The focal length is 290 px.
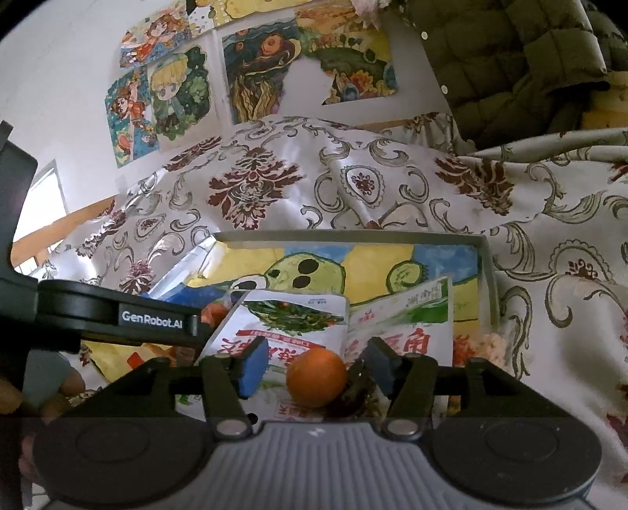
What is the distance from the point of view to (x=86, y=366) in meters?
0.262

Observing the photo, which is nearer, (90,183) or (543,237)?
(543,237)

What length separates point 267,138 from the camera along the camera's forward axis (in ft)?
1.693

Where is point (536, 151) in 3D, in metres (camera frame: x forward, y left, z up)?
(0.326, -0.336, 0.185)

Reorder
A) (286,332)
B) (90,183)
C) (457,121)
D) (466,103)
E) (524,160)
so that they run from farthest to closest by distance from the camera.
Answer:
(90,183) → (457,121) → (466,103) → (524,160) → (286,332)

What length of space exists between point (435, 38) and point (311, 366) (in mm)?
669

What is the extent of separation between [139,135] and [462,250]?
1.149 meters

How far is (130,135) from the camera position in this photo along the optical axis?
877 millimetres

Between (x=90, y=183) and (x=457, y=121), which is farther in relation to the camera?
(x=90, y=183)

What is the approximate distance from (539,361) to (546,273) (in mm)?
75

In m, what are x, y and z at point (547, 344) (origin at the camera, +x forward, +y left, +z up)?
(0.146, -0.153, -0.049)

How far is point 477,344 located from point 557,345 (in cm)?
7.4

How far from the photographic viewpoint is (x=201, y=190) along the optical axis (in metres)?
0.472

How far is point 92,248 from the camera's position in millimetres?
458

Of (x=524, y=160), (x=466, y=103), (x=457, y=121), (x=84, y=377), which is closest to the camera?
(x=84, y=377)

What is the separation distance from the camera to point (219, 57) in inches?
29.04

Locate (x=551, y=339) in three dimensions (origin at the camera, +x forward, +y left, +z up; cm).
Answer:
(14.6, -15.7, -4.6)

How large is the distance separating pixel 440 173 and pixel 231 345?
37.4cm

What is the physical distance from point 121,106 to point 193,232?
936 mm

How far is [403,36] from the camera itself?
65.5 centimetres

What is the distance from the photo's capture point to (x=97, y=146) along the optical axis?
90.5 cm

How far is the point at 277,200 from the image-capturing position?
0.405 meters

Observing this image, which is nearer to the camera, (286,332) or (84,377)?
(286,332)
